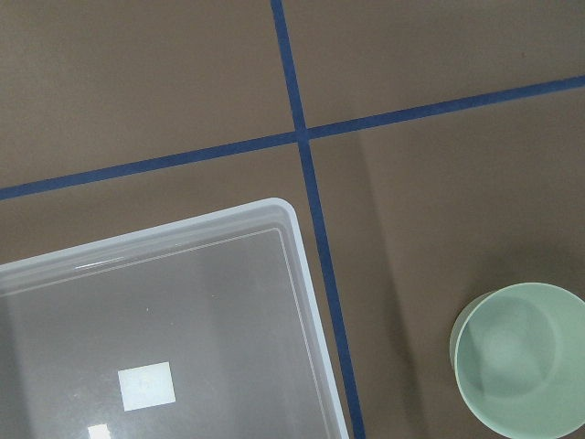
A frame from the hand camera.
1. Estimate depth: the point at (505,340). Give it in cm. Roughly is fine. Reply in plain English.
The camera is separated from the point at (505,340) by 36cm.
2. What's the as-the-crow-flies distance from the point at (15,59) to the point at (405,353) (cm)? Roughly is fine. Reply in plain English.
As the crow flies, the point at (15,59) to the point at (405,353) is 43cm.
3. Give the depth of the point at (45,205) relative to the camera. Give it in cm. Roughly is fine. Reply in plain English.
From the viewpoint of this photo, the point at (45,205) is 37cm away.
4. The point at (5,373) closer than 21cm to the lens? Write 1 for yes and 0 for no.
0
5. dist the point at (169,157) to the point at (505,340) (cm)? Roughly is fine. Reply in plain English.
A string stretched from the point at (169,157) to the point at (505,340) would measure 33cm.
6. If you stretched a string from the point at (139,94) straight to the point at (5,373), how long would it be (cm)? Roughly is fine. Reply in plain English.
The Euclidean distance from the point at (139,94) to the point at (5,373) measures 27cm.
